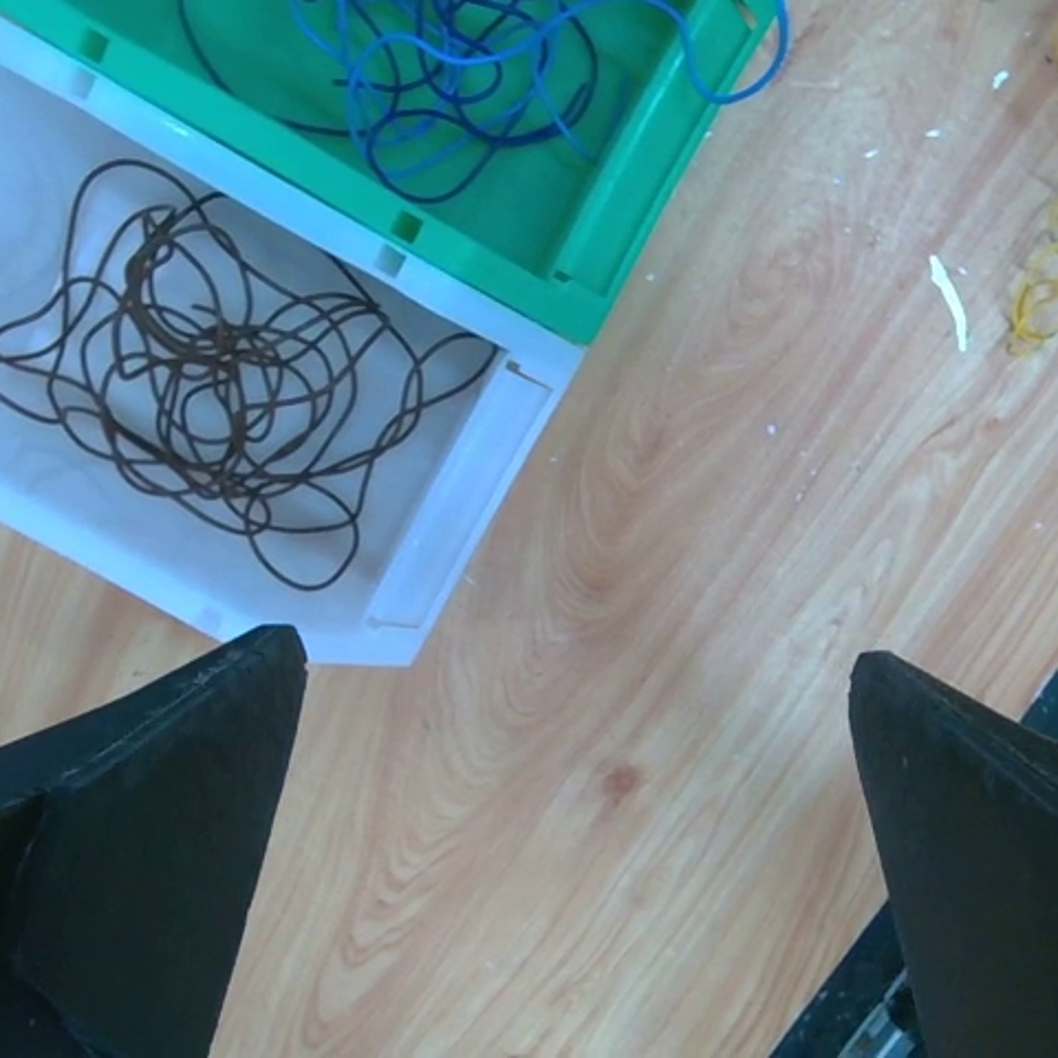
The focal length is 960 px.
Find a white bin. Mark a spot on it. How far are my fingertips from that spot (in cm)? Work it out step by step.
Where the fingertips would meet: pixel (572, 657), depth ≈ 14.9 cm
White bin: pixel (25, 120), depth ≈ 26.3 cm
Ahead = object depth − fingertip depth = 26.3 − 14.9 = 11.4 cm
Right of the fingertips ≈ -15.3 cm
Down from the fingertips ≈ -13.5 cm
Straight-line distance = √(ahead² + right² + down²) = √(11.4² + (-15.3)² + (-13.5)²) = 23.4 cm
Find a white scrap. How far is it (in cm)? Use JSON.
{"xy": [940, 274], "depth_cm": 32.1}
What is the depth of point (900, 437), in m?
0.333
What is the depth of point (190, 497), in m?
0.315
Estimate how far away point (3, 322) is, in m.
0.300
